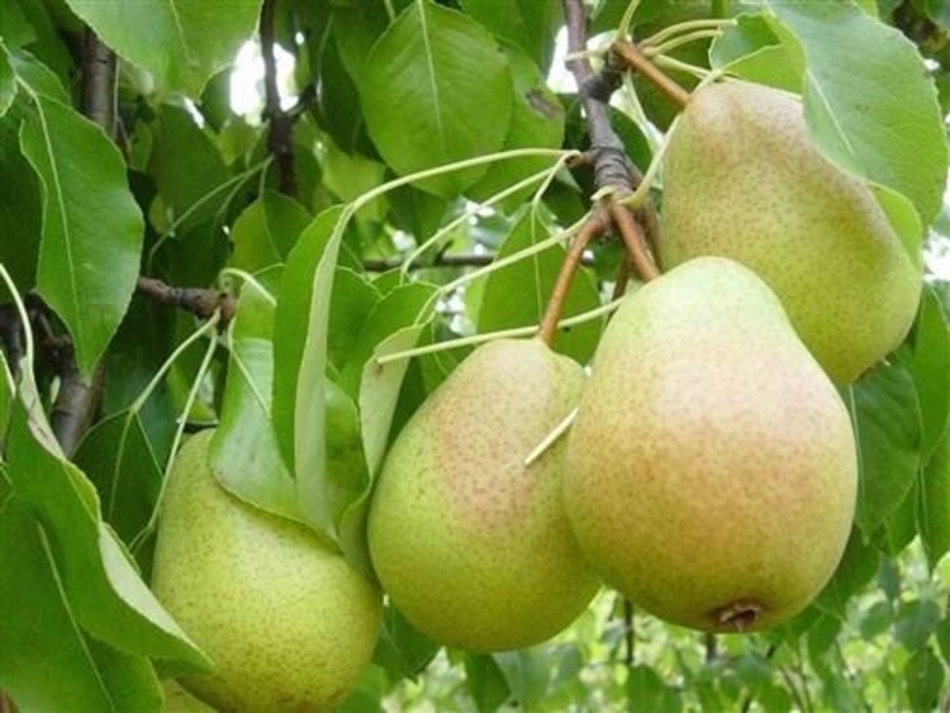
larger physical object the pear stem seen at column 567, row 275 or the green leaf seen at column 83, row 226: The green leaf
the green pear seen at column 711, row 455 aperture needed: 6.8 cm
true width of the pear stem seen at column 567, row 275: 0.4 cm
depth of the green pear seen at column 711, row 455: 61.9 cm
